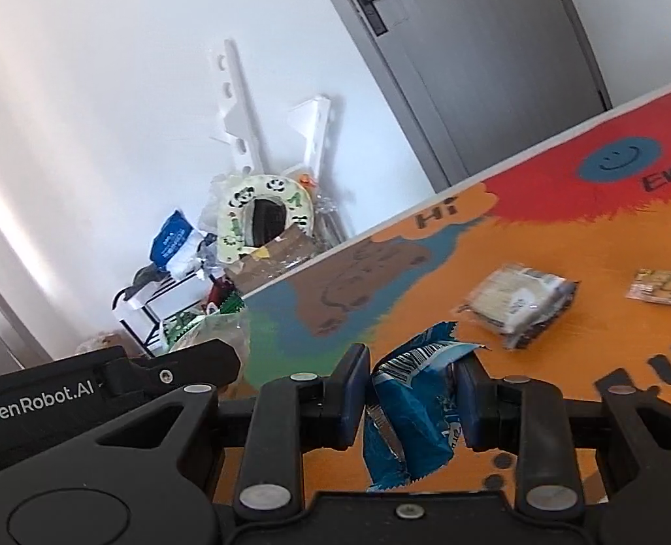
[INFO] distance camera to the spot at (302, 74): 182 centimeters
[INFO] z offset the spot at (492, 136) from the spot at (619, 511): 183 centimeters
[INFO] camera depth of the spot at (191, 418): 8 centimeters
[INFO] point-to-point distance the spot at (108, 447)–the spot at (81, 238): 257 centimeters
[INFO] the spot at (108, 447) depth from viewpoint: 7 centimeters
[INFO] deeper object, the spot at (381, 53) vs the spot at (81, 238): The spot at (81, 238)
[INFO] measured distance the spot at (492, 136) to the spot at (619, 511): 201 centimeters
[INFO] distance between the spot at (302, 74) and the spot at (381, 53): 32 centimeters
